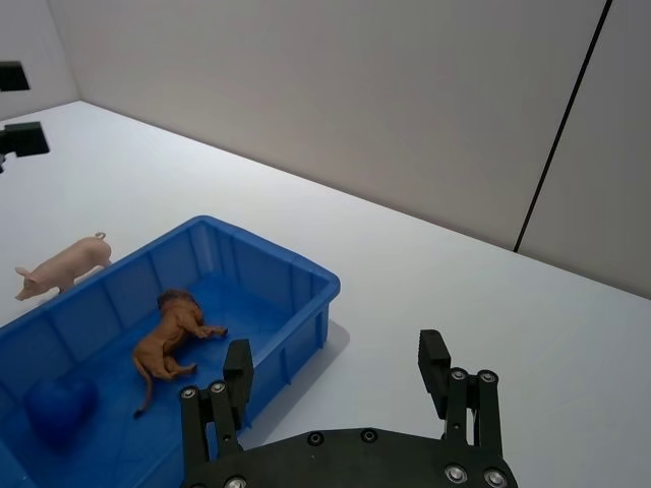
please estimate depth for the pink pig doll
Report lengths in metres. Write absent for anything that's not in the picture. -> 0.392 meters
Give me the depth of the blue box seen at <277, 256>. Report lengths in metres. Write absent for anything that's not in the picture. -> 0.363 meters
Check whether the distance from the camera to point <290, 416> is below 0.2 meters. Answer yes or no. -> No
